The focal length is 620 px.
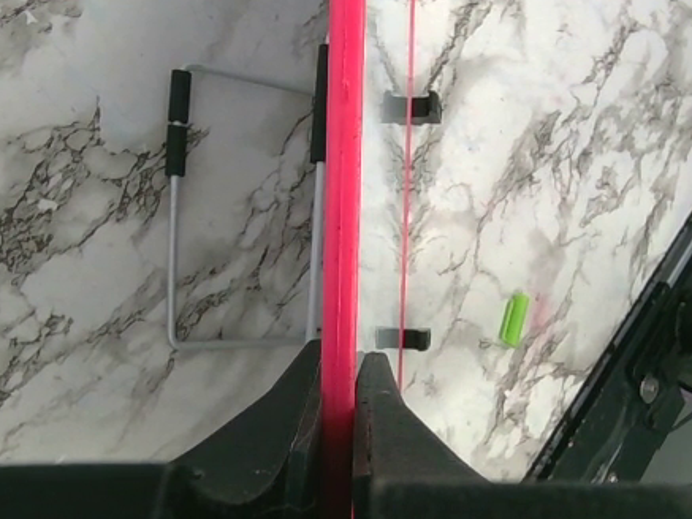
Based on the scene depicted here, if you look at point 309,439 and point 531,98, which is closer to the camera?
point 309,439

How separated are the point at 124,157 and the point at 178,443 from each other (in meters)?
0.157

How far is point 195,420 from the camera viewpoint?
348 millimetres

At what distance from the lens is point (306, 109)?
14.98 inches

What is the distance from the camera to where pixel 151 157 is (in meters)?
0.329

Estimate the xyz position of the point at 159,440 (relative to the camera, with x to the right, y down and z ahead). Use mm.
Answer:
(-102, 99, 337)

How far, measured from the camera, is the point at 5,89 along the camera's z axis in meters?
0.291

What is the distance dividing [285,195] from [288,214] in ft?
0.038

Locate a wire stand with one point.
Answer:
(173, 217)

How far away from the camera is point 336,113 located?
0.347 ft

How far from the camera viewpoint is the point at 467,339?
466mm

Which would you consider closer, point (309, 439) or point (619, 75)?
point (309, 439)

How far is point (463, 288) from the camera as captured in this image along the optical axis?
1.511 ft

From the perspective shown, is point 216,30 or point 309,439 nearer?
point 309,439

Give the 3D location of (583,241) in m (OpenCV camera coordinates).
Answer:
(0.210, -0.016, 0.541)

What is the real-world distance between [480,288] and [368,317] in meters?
0.107

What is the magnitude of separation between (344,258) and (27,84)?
25.5cm

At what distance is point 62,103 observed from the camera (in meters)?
0.305
